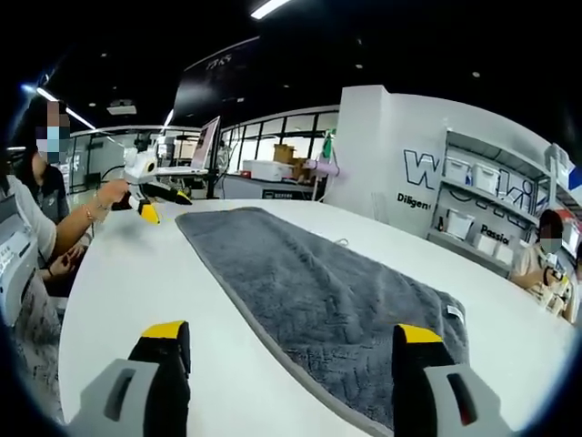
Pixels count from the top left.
Input: depth from camera for the spot at column 245, row 306
1) 13.8 inches
2) 8.8 inches
Output: 2)
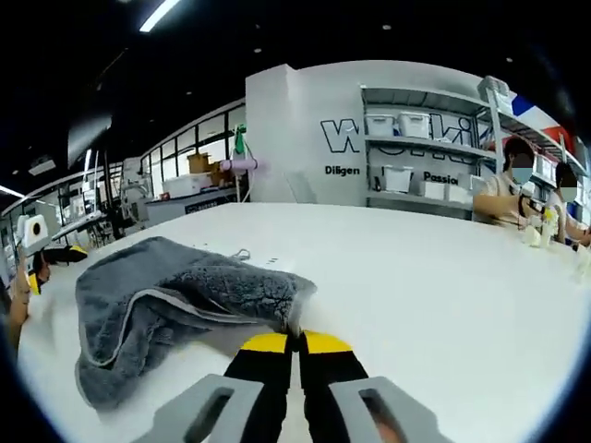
Input: depth from camera for the spot at column 223, row 167
1) 82.9 inches
2) 44.9 inches
Output: 1)
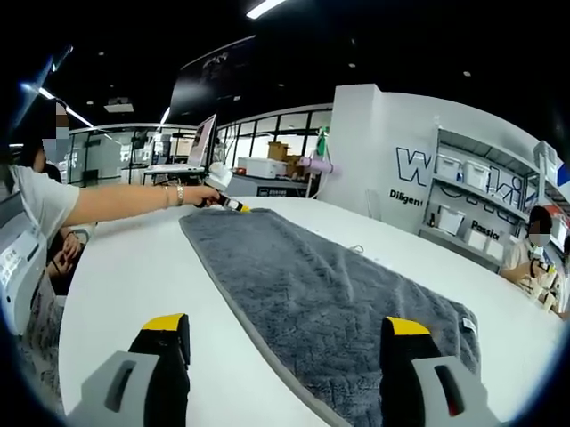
Input: depth from camera for the spot at column 299, row 110
1) 33.8 inches
2) 328.1 inches
3) 153.7 inches
4) 72.0 inches
Output: 3)
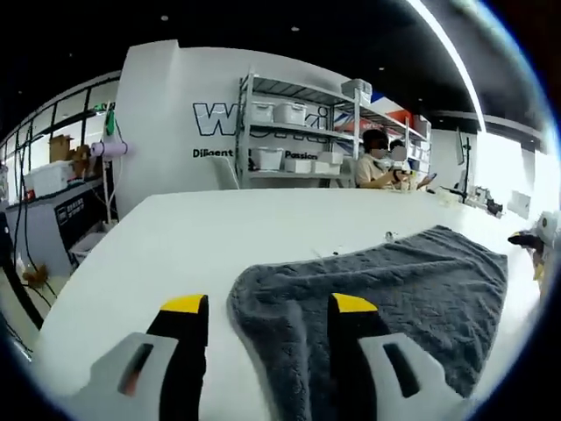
Input: depth from camera for the spot at column 255, row 133
1) 104.3 inches
2) 181.0 inches
Output: 1)
